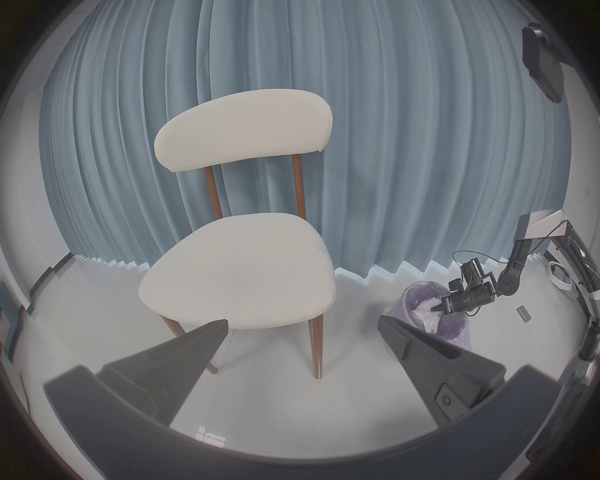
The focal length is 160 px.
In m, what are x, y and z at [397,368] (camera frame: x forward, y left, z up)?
(0.429, -0.346, -0.457)

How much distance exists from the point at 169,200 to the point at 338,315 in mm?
940

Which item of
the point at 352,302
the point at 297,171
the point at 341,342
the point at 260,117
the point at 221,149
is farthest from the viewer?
the point at 352,302

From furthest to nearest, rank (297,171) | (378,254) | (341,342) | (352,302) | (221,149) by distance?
(378,254)
(352,302)
(341,342)
(297,171)
(221,149)

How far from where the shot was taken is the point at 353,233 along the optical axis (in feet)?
2.393

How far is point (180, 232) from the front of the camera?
71.5cm

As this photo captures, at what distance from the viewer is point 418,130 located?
440mm

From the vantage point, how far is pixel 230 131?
35.6cm

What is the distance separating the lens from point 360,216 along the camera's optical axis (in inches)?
26.15

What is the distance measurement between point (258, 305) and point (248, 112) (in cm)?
43.9

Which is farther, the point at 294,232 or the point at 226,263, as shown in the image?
the point at 294,232

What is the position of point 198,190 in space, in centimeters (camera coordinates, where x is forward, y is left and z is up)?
(63.0, 45.1, 22.4)

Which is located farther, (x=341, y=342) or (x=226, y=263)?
(x=341, y=342)

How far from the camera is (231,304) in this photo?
0.717 feet

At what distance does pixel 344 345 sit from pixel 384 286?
0.389 meters

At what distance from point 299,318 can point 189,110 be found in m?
0.555

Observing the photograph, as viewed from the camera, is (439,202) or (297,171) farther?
(439,202)

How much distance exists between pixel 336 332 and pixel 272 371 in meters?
0.286

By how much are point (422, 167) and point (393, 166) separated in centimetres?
12.3

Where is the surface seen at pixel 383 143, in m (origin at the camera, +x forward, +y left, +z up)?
(0.464, -0.286, 0.331)

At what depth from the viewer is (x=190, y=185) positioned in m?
0.602

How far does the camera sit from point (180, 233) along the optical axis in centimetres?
71.7

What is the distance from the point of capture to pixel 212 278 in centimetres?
26.2
